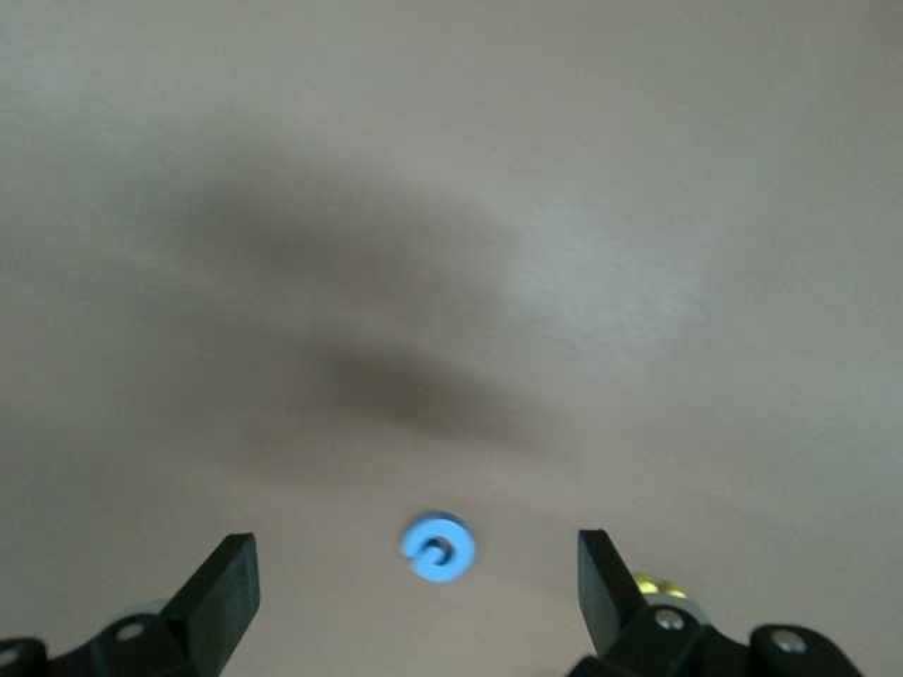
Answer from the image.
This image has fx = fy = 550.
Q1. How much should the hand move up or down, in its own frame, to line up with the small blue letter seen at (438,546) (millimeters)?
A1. Down 48 millimeters.

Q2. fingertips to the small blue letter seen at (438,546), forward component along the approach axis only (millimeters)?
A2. 89 millimeters.

